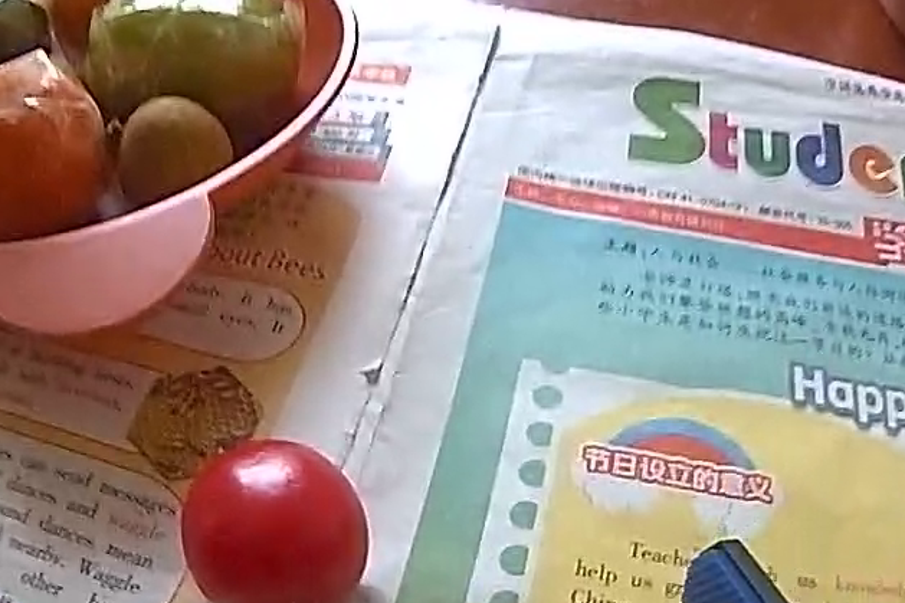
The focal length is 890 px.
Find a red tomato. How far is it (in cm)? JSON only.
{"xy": [275, 533], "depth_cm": 12.1}
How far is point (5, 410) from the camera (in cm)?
16.5
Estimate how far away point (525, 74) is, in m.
0.221
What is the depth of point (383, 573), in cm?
13.9
